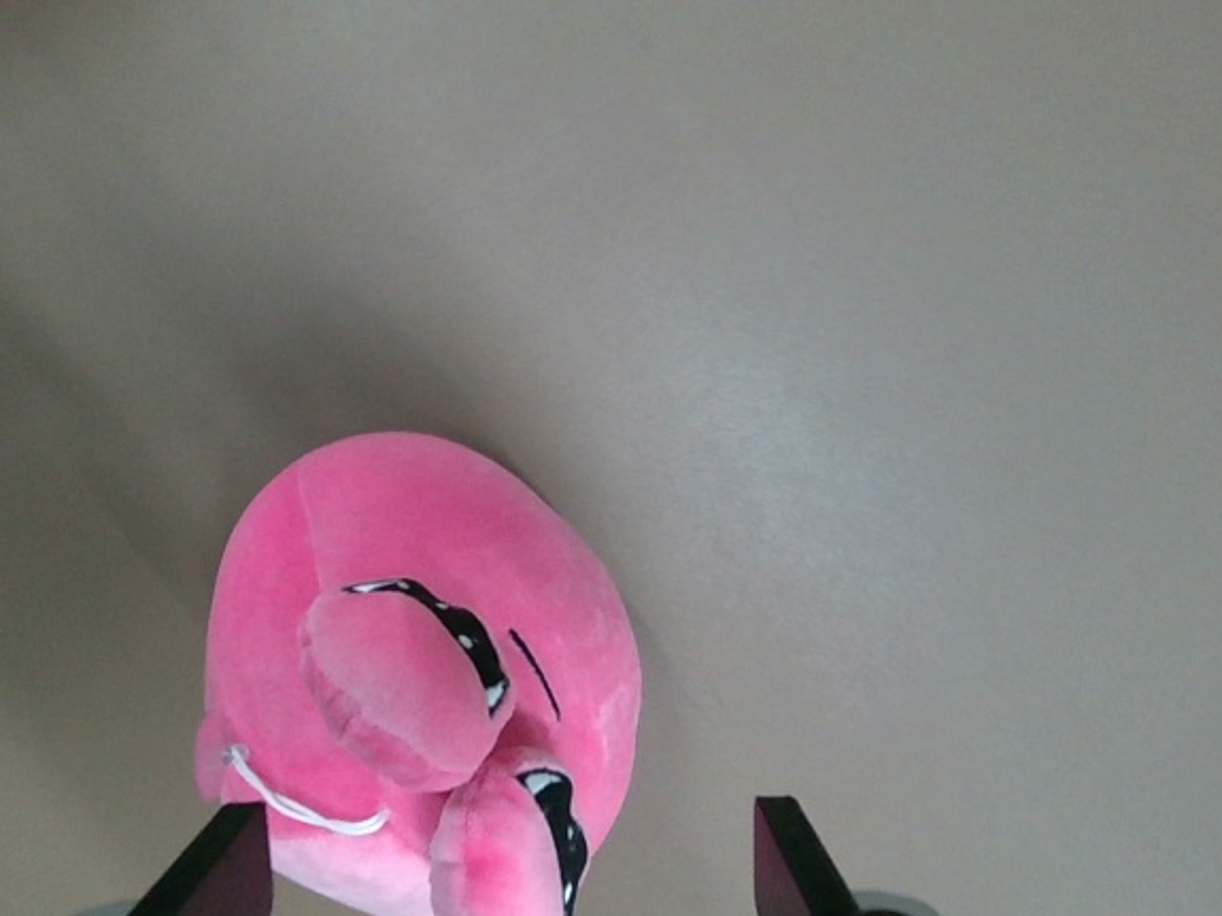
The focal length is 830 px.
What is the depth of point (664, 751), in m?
0.376
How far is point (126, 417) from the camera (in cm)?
36.9
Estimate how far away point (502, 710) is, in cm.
20.7
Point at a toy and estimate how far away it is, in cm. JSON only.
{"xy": [426, 674], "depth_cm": 18.8}
